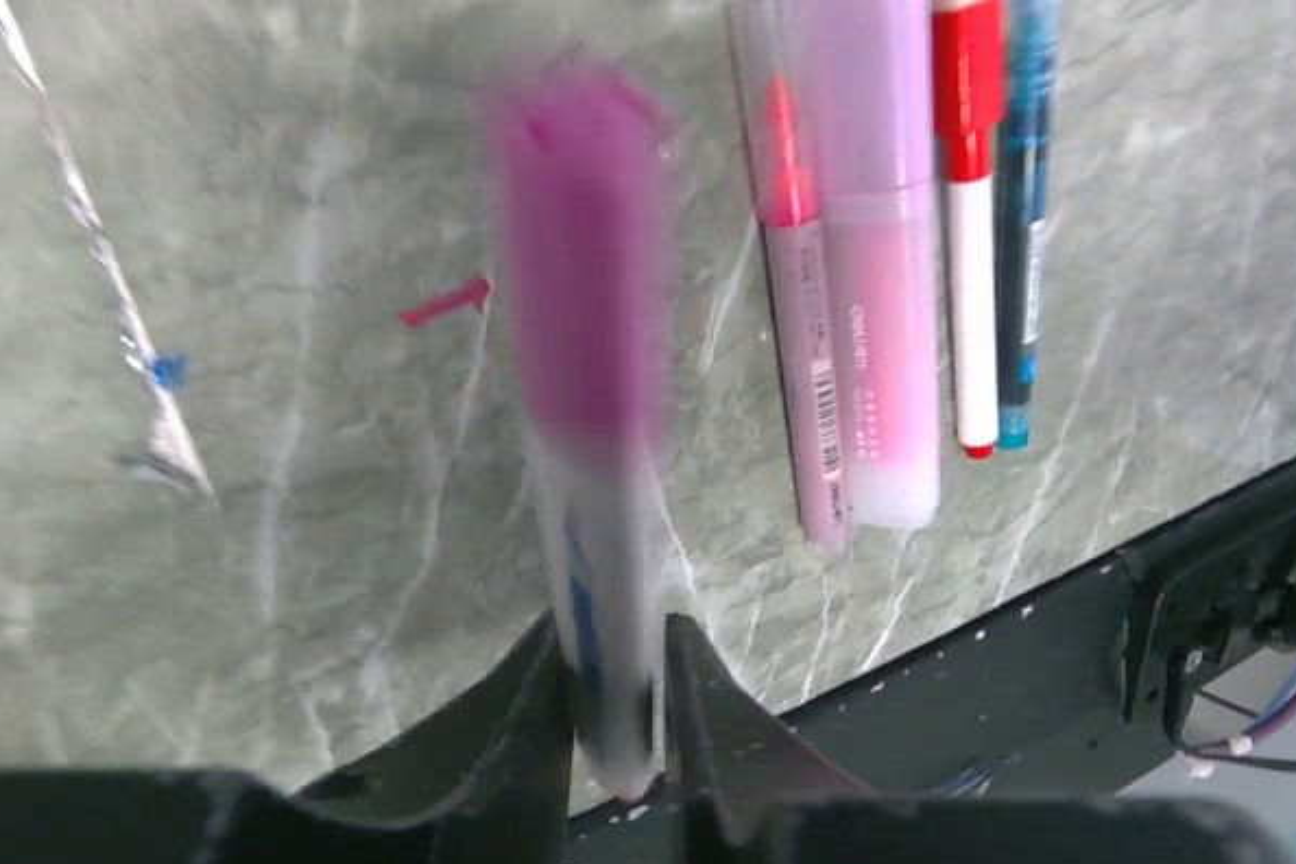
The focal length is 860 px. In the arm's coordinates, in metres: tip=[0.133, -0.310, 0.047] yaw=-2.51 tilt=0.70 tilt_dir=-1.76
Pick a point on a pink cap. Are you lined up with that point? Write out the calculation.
Pink cap: pixel (871, 44)
Spot straight below the gripper: (539, 551)
Offset right in the image ≈ 0.057 m
Offset up in the image ≈ 0.095 m
Image right, in the arm's axes = (cos(yaw), sin(yaw)) = (cos(-2.51), sin(-2.51)) = (-0.807, -0.590)
Image up, in the arm's axes = (-sin(yaw), cos(yaw)) = (0.590, -0.807)
Move = offset right × image right + offset up × image up = 0.057 × (-0.807, -0.590) + 0.095 × (0.590, -0.807) = (0.010, -0.110) m
New position = tip + move = (0.133, -0.310) + (0.010, -0.110) = (0.143, -0.420) m
Distance to move = √(0.010² + (-0.110)²) = 0.110 m
Lined up (within 0.02 m)? 0.110 ≥ 0.02, so no
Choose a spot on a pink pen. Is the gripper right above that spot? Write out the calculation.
Pink pen: pixel (871, 88)
Spot straight below the gripper: (539, 551)
Offset right in the image ≈ 0.058 m
Offset up in the image ≈ 0.088 m
Image right, in the arm's axes = (cos(yaw), sin(yaw)) = (cos(-2.51), sin(-2.51)) = (-0.807, -0.590)
Image up, in the arm's axes = (-sin(yaw), cos(yaw)) = (0.590, -0.807)
Move = offset right × image right + offset up × image up = 0.058 × (-0.807, -0.590) + 0.088 × (0.590, -0.807) = (0.005, -0.105) m
New position = tip + move = (0.133, -0.310) + (0.005, -0.105) = (0.138, -0.415) m
Distance to move = √(0.005² + (-0.105)²) = 0.105 m
Lined up (within 0.02 m)? 0.105 ≥ 0.02, so no
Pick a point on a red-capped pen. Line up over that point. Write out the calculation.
Red-capped pen: pixel (969, 53)
Spot straight below the gripper: (539, 551)
Offset right in the image ≈ 0.088 m
Offset up in the image ≈ 0.095 m
Image right, in the arm's axes = (cos(yaw), sin(yaw)) = (cos(-2.51), sin(-2.51)) = (-0.807, -0.590)
Image up, in the arm's axes = (-sin(yaw), cos(yaw)) = (0.590, -0.807)
Move = offset right × image right + offset up × image up = 0.088 × (-0.807, -0.590) + 0.095 × (0.590, -0.807) = (-0.015, -0.129) m
New position = tip + move = (0.133, -0.310) + (-0.015, -0.129) = (0.118, -0.439) m
Distance to move = √((-0.015)² + (-0.129)²) = 0.130 m
Lined up before the move (within 0.02 m)? 0.130 ≥ 0.02, so no
